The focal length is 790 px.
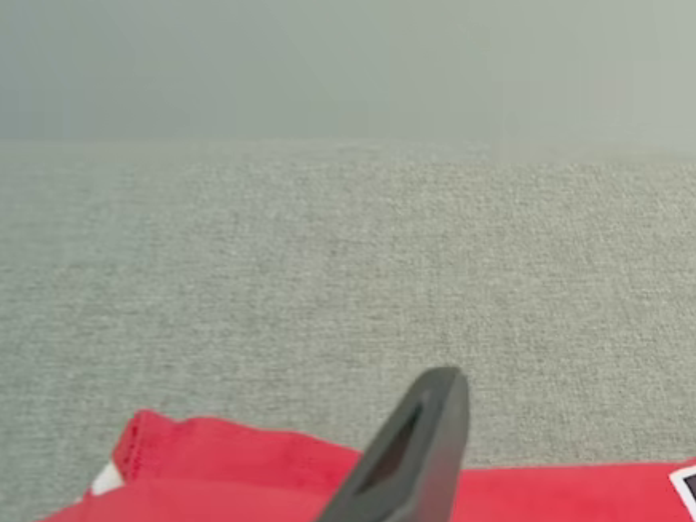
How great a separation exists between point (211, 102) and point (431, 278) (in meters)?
0.454

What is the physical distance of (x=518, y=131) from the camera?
0.699m

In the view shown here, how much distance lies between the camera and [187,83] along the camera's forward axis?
0.687 m

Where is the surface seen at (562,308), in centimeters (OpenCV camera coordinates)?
(7.3, 1.6, 26.9)

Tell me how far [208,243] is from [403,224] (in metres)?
0.068

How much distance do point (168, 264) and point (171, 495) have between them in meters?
0.125

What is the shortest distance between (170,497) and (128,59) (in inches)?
21.40

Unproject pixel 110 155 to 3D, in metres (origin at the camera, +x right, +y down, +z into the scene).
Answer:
(-0.090, -0.041, 0.361)

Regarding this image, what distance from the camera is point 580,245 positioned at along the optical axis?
296 millimetres

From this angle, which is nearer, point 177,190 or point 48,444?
point 48,444

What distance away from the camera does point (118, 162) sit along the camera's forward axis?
1.168 feet

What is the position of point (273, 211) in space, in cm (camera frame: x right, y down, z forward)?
(-2.6, -1.8, 31.9)

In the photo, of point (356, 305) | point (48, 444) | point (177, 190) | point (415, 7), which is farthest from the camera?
point (415, 7)

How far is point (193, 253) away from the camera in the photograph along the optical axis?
300 millimetres

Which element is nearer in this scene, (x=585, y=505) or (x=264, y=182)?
(x=585, y=505)

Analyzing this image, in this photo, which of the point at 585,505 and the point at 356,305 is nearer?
the point at 585,505

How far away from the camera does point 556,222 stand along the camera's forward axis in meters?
0.308

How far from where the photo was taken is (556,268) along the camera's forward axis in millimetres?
285

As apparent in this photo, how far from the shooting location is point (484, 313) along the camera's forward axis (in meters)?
0.269

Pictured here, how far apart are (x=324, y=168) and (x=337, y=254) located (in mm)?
66

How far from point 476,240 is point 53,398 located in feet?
0.474

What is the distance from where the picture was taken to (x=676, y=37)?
63.1cm

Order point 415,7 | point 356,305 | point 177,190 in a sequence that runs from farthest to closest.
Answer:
point 415,7 > point 177,190 > point 356,305
